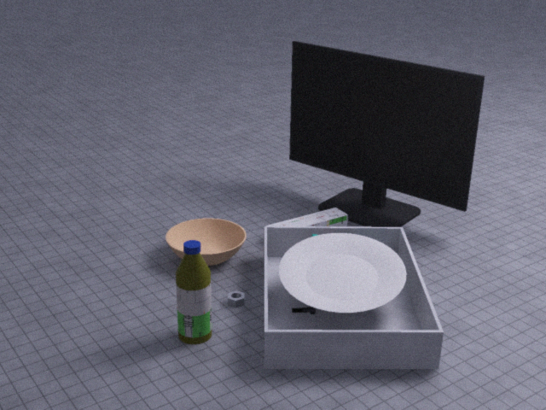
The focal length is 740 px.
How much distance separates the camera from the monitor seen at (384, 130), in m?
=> 1.74 m
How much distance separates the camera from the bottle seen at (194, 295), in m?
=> 1.27 m
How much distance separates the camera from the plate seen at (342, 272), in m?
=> 1.43 m
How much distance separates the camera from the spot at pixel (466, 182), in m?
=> 1.64 m
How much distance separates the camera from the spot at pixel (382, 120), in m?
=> 1.73 m
